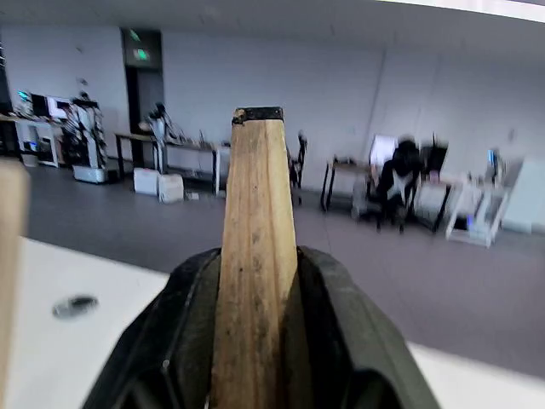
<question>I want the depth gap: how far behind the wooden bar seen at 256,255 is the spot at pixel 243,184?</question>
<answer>About 0.023 meters</answer>
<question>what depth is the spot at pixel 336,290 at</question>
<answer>About 0.068 meters</answer>
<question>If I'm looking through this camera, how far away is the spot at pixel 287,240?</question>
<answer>About 0.090 meters</answer>
